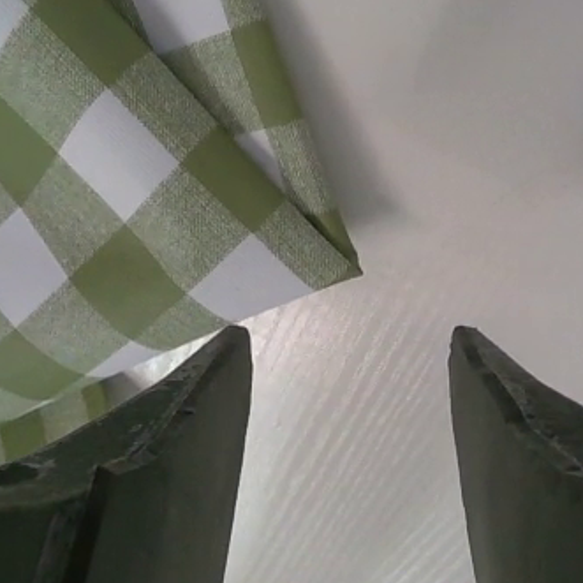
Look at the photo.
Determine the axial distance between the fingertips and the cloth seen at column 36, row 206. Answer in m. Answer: 0.042 meters
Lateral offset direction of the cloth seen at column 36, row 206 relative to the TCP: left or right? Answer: left
